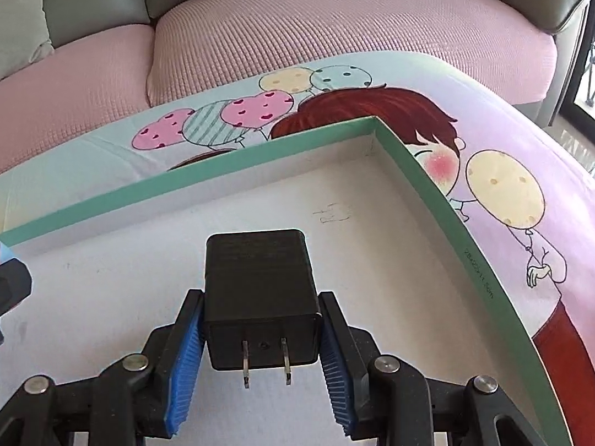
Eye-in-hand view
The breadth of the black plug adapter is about 0.036m.
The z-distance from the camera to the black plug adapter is 0.107m.
